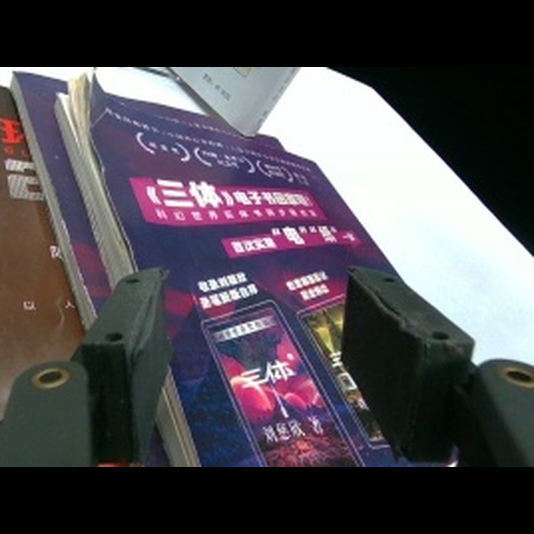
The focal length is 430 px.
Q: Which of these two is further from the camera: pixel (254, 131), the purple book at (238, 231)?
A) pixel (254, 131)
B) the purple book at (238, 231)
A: A
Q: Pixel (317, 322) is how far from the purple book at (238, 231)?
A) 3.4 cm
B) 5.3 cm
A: B
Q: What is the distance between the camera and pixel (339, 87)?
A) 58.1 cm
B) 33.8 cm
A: A
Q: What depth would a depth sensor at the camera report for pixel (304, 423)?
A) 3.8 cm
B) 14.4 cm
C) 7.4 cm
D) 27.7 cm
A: B
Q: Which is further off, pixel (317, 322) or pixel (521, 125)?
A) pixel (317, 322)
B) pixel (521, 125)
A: B
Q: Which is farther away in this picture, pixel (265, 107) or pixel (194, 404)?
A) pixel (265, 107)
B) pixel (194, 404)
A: A
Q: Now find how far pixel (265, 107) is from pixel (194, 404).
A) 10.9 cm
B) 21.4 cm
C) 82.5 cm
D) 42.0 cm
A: B
